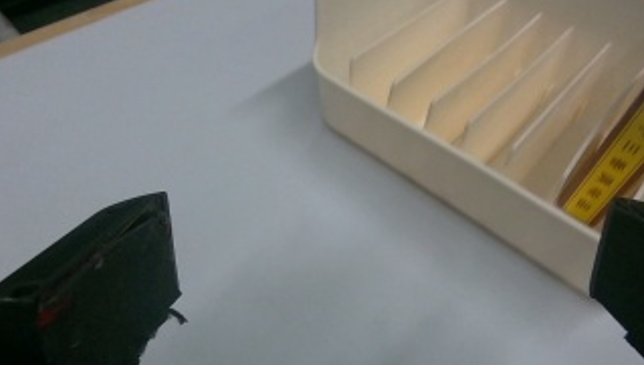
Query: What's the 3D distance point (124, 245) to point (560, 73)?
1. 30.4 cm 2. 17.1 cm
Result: 1
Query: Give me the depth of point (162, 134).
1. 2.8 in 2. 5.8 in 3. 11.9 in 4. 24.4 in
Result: 3
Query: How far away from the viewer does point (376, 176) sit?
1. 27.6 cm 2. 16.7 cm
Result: 1
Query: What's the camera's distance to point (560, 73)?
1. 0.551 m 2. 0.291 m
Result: 2
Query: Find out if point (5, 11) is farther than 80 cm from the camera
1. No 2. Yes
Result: 2
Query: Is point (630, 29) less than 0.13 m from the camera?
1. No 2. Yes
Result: 1
